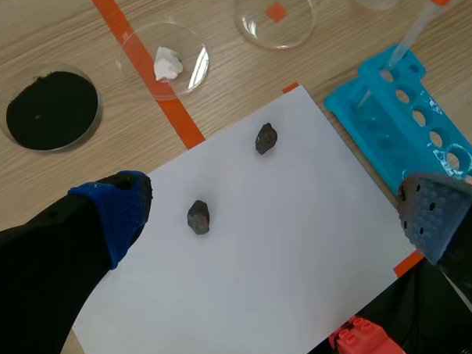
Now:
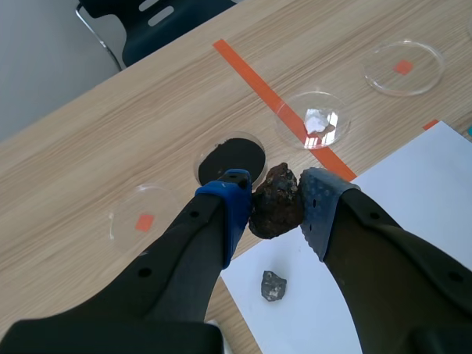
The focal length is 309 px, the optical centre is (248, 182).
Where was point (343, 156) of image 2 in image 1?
[194, 113]
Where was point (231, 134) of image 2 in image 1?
[57, 66]
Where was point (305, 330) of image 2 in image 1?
[128, 309]
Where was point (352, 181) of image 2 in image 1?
[198, 145]
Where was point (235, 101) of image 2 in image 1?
[67, 16]
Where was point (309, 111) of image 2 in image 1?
[160, 50]
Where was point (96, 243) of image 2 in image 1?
out of view
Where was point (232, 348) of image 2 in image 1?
hidden
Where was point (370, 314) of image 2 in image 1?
on the gripper
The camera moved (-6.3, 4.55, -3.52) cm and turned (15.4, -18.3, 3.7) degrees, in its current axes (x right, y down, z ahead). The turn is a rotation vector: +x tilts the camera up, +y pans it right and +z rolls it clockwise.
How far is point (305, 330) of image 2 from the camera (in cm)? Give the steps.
In image 1: (128, 309)
Lens distortion: small
Without the rotation = (128, 309) rotated by (-15.4, 18.3, -3.7) degrees = (234, 413)
Shift in y = 413 − 330 = 83 px
Pixels from centre = 413 − 182 = 231 px
Depth = (focal length × move down − pixels from centre × move ahead) / shift = (309 × 4.55 − 231 × (-3.52)) / 83 = (1405.95 − (-813.12)) / 83 = 2219.07 / 83 = 26.7 cm
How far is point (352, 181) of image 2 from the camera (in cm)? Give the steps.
In image 1: (198, 145)
Lens distortion: small
Without the rotation = (198, 145) rotated by (-15.4, 18.3, -3.7) degrees = (299, 229)
Shift in x = 299 − 352 = -53 px
Pixels from centre = 299 − 248 = 51 px
Depth = (focal length × move right − pixels from centre × move ahead) / shift = (309 × (-6.3) − 51 × (-3.52)) / (-53) = (-1946.7 − (-179.52)) / (-53) = -1767.18 / (-53) = 33.3 cm
